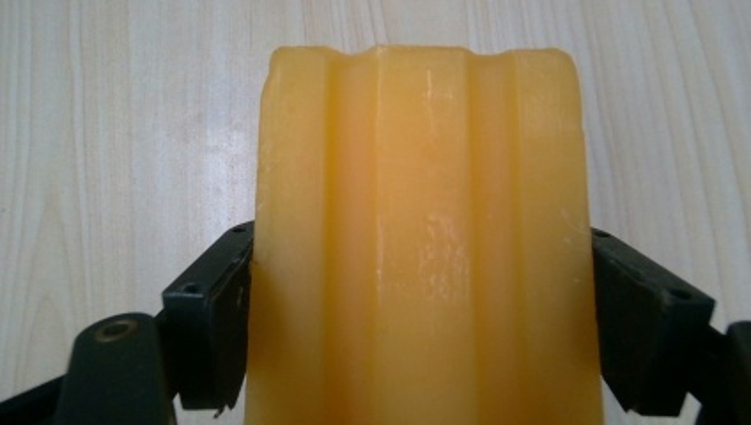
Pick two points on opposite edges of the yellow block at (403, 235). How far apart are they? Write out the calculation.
Actual size ≈ 6.7 cm
Endpoints: (254, 235), (590, 235)
Apparent size = 590 - 254 = 336 px
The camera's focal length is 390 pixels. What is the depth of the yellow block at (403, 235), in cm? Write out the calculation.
Distance = focal length · actual size / apparent size = 390 · 6.7 / 336 = 7.8 cm
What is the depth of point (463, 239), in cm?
7.4
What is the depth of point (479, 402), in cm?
7.2
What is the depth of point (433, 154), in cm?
7.6
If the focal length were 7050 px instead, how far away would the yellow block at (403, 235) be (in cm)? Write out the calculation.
Distance = focal length · actual size / apparent size = 7050 · 6.7 / 336 = 140.6 cm
